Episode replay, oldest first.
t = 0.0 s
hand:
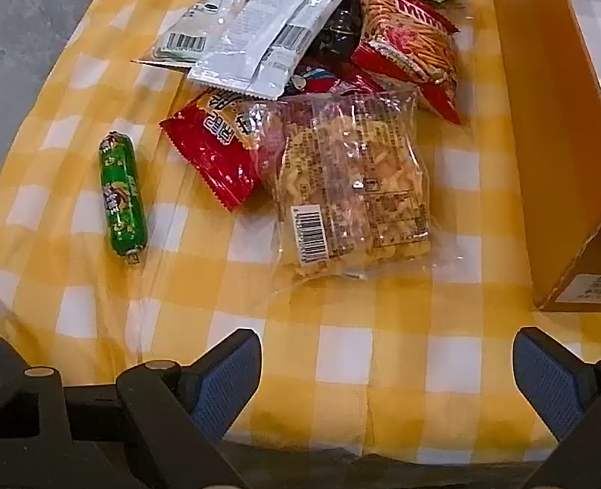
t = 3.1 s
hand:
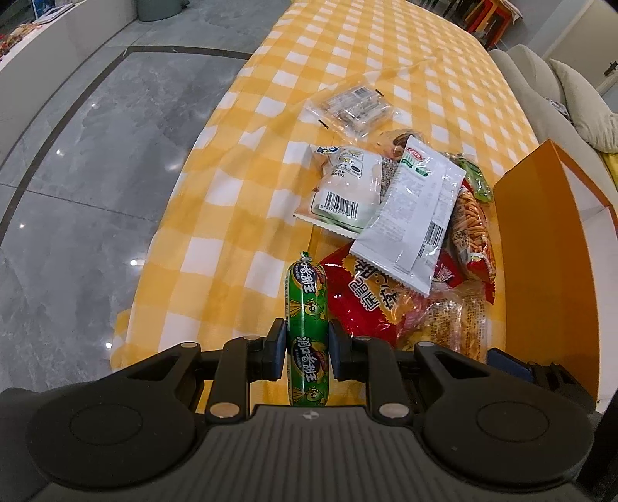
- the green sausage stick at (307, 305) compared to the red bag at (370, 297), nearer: The green sausage stick.
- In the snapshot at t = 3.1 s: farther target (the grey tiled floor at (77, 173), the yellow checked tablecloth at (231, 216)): The grey tiled floor.
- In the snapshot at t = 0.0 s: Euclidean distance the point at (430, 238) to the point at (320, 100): 3.8 inches.
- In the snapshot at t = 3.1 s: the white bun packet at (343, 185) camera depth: 8.2 inches.
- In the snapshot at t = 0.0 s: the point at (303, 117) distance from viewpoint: 11.4 inches.
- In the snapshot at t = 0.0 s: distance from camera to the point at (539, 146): 10.7 inches.
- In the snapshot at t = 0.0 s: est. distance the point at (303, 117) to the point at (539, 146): 5.0 inches.
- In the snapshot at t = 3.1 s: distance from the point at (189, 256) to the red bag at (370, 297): 5.3 inches.
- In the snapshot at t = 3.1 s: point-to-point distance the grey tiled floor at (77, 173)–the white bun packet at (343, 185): 31.6 inches.
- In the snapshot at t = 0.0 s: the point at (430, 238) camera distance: 11.2 inches.
